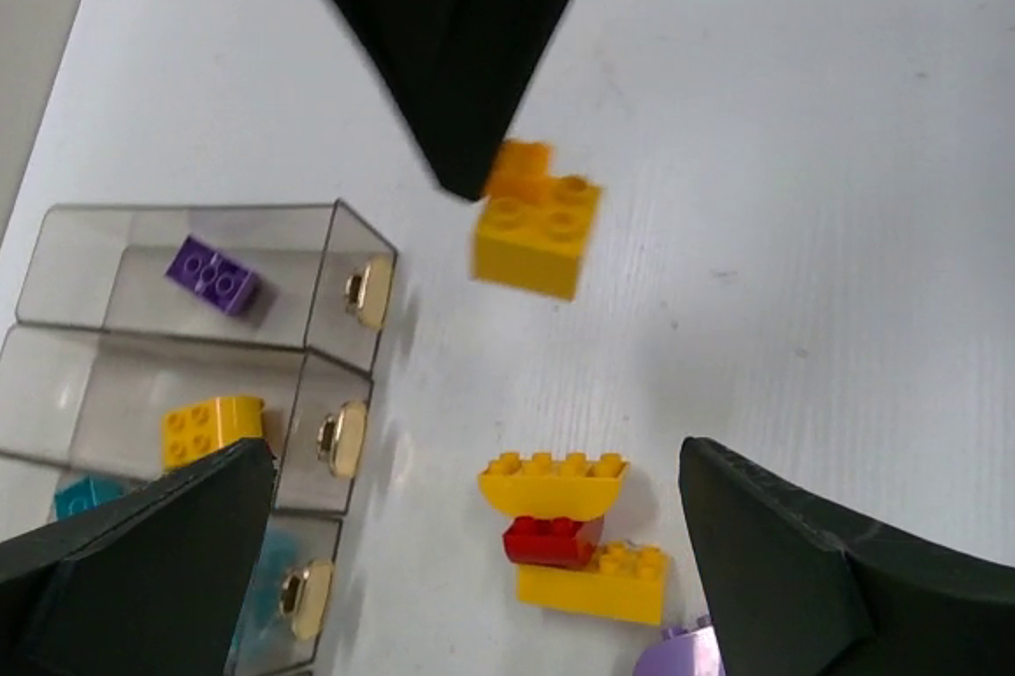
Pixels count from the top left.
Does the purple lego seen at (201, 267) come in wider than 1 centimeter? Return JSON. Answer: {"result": true}
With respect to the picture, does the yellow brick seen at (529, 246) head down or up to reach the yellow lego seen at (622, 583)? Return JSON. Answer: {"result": "down"}
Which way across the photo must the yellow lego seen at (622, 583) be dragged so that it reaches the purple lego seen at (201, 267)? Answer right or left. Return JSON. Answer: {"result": "left"}
